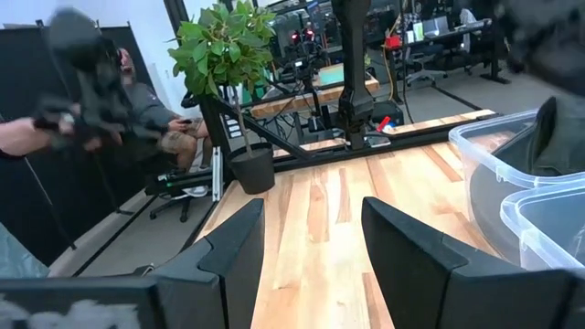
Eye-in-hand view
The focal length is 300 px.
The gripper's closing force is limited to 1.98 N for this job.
From where this photo was taken, how far away is the surface at 210,272 in centimeters?
Answer:
I'd estimate 5.8 centimeters.
Of the surface at 186,313 and the surface at 462,44, which has the smaller depth?
Answer:
That would be the surface at 186,313.
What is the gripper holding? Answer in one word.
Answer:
Nothing
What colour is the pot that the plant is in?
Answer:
Black
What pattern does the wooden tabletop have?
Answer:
It has a patchwork of light and darker wood strips running along its length.
At what distance from the camera does the surface at 527,187 appear in centimeters?
Answer:
The depth is 27.4 centimeters.
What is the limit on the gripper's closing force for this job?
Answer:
The gripper's closing force is limited to 1.98 N.
Which one is less deep in the scene, the surface at 405,227 or the potted plant at 224,55?
Answer:
Looks like the surface at 405,227.
